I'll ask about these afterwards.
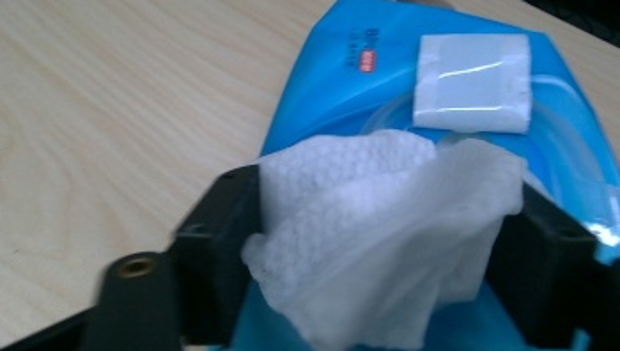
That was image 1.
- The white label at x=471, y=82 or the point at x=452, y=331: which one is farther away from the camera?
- the white label at x=471, y=82
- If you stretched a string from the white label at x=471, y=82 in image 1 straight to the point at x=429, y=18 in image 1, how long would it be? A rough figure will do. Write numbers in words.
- forty-three millimetres
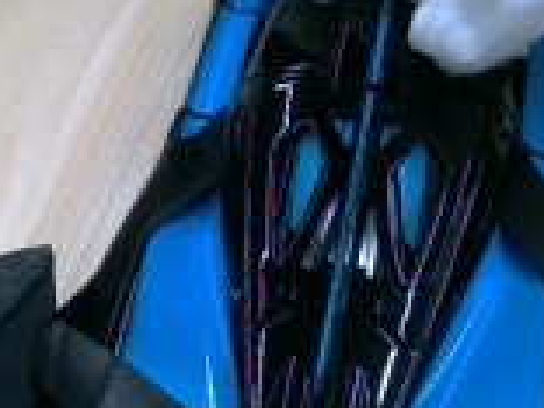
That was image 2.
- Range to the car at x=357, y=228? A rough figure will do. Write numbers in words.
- eighty-six millimetres
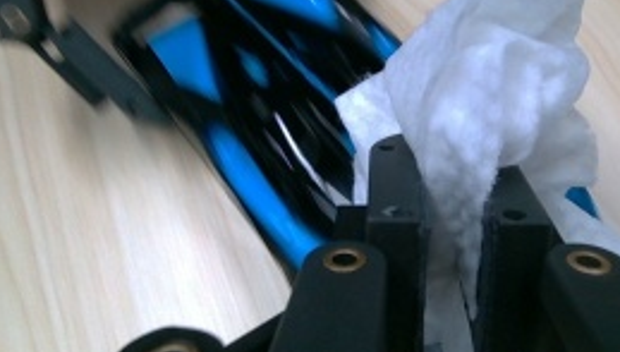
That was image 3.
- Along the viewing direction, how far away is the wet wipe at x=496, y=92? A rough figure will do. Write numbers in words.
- seventy-nine millimetres
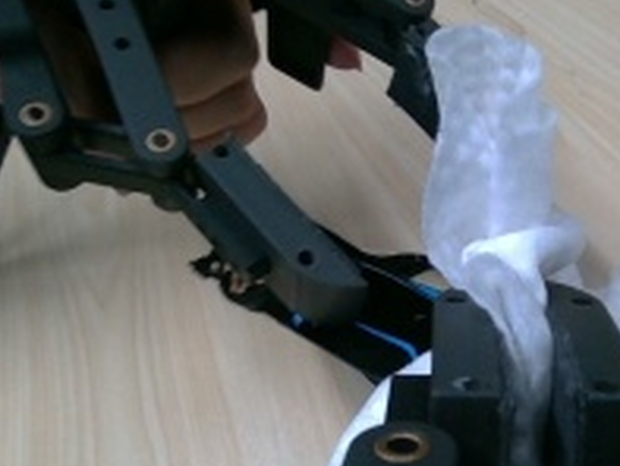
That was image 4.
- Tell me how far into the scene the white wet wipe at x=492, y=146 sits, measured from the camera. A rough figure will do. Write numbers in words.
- one hundred five millimetres
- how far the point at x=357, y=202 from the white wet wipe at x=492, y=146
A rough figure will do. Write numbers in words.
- one hundred seventy-two millimetres
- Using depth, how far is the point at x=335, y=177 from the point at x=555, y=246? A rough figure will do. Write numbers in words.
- one hundred ninety-nine millimetres
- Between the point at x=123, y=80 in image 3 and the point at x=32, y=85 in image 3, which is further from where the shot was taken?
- the point at x=32, y=85 in image 3
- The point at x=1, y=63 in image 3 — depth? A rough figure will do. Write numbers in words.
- two hundred seven millimetres
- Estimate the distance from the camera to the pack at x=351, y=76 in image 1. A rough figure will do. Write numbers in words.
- one hundred forty-four millimetres
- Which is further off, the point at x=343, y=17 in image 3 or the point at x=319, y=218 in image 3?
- the point at x=343, y=17 in image 3
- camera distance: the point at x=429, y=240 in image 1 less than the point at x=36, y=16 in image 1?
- yes
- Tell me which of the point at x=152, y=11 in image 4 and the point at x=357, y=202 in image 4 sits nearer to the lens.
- the point at x=152, y=11 in image 4
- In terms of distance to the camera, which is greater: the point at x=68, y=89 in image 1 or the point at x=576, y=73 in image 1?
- the point at x=576, y=73 in image 1
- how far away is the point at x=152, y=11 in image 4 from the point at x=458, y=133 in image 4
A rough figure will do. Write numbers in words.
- ninety-four millimetres
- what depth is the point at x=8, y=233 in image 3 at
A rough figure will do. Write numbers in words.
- one hundred sixty-eight millimetres
